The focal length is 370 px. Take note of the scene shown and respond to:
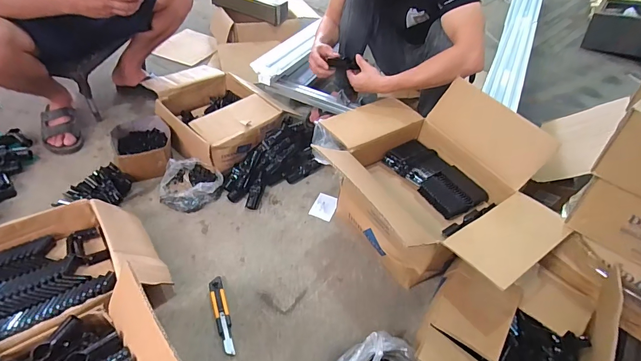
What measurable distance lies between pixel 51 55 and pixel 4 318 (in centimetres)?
72.9

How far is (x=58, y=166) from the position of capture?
110.5 cm

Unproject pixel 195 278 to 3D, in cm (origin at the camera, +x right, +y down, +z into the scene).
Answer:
(-30.6, 24.0, 89.7)

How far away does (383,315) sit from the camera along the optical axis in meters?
0.87

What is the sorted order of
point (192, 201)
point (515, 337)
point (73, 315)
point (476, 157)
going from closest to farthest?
point (73, 315)
point (515, 337)
point (476, 157)
point (192, 201)

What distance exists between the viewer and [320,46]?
109.0 cm

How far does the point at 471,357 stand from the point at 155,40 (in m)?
1.34

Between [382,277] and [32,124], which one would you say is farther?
[32,124]

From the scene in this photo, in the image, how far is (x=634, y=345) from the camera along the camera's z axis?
0.84m

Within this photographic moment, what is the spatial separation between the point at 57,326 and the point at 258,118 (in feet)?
2.41

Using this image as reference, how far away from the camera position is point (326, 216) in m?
1.07

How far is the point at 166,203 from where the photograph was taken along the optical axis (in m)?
1.05

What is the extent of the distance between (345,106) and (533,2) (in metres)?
1.50

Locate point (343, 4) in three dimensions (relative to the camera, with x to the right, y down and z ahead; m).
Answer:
(0.075, -0.579, 1.203)

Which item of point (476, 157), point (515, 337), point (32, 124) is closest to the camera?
point (515, 337)

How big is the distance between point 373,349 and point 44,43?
115.6 centimetres

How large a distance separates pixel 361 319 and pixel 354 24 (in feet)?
2.96

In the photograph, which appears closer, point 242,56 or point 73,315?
point 73,315

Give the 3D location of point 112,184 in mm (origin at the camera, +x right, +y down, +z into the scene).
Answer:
(-579, 12, 1022)

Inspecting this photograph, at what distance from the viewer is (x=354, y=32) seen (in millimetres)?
1210

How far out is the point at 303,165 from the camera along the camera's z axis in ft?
3.89

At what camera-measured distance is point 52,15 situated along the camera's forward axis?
37.60 inches

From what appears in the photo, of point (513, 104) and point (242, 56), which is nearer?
point (513, 104)
